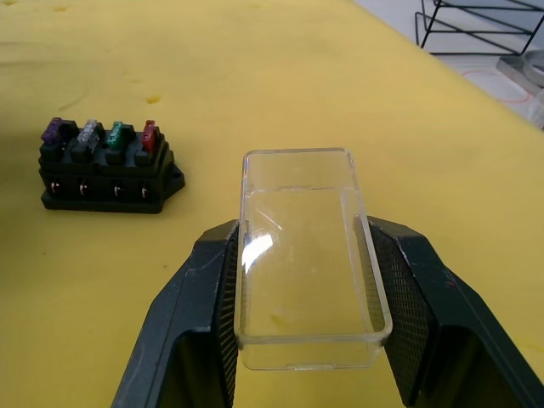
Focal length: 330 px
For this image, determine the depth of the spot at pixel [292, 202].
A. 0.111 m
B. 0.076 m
A.
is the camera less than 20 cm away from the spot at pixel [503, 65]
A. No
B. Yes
A.
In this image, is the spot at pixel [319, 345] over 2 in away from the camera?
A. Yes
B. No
A.
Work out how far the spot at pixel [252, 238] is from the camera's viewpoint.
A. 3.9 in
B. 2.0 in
A.
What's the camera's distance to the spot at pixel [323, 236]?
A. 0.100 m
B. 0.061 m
A.
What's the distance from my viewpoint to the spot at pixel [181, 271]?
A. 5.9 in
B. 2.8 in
B.
